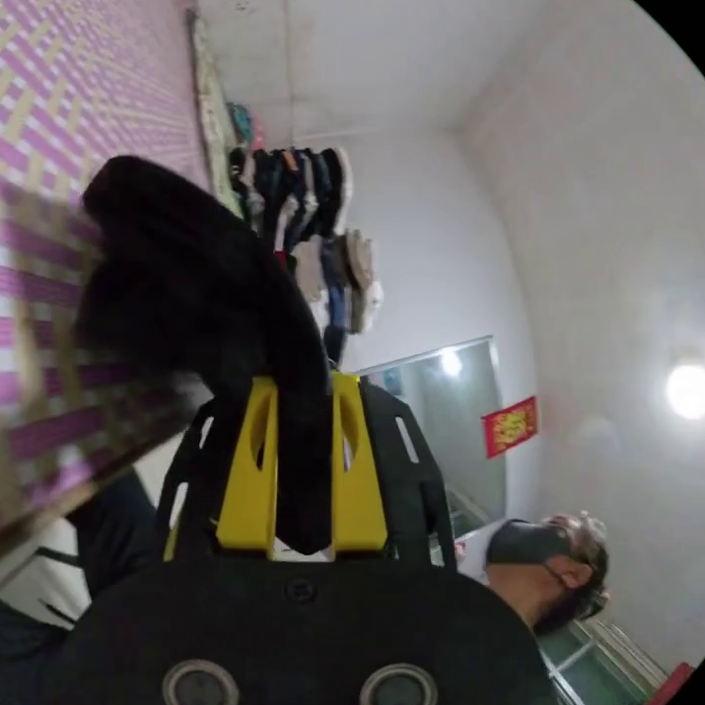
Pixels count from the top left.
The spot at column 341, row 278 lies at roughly 84 centimetres from the camera.
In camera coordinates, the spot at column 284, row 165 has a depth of 85 centimetres.
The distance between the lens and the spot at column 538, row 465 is 240 centimetres.
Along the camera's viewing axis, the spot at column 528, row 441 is 234 centimetres out.
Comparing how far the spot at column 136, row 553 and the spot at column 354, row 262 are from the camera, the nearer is the spot at column 136, row 553.
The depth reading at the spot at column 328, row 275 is 83 centimetres.
